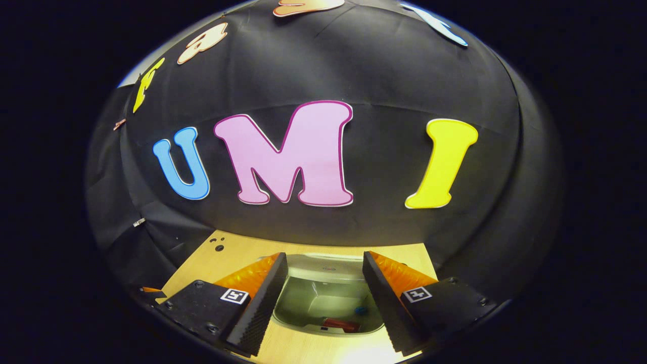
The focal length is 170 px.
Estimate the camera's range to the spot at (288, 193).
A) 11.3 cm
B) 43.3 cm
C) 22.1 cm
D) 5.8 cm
B
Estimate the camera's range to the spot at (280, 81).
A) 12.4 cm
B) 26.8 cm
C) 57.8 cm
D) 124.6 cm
B
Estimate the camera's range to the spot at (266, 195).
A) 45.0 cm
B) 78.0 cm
A
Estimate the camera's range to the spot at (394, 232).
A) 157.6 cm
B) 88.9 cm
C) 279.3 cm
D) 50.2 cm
D
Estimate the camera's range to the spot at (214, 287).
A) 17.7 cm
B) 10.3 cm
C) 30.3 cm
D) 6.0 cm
D
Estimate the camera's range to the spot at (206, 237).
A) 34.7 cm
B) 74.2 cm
B
